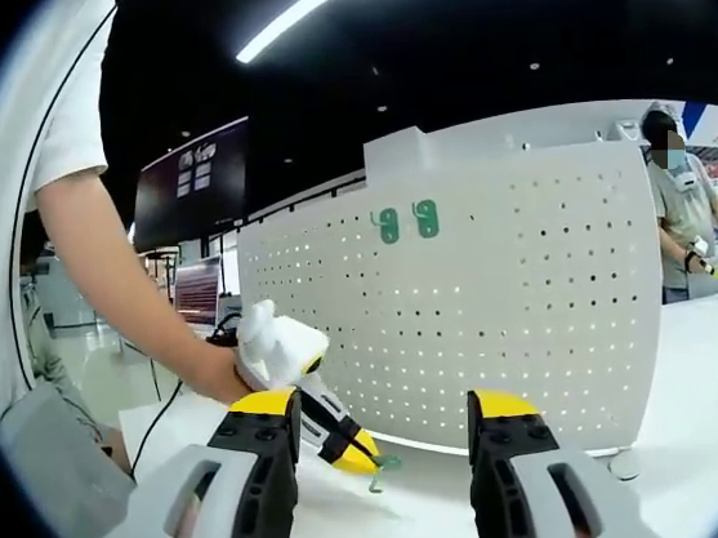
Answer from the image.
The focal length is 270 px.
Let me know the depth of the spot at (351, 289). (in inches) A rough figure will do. 15
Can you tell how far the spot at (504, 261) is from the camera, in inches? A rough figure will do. 10
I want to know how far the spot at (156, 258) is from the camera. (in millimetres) 3840
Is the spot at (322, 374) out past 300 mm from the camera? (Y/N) Y
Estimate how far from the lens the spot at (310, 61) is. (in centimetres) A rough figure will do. 187
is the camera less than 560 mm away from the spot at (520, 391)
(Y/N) Y
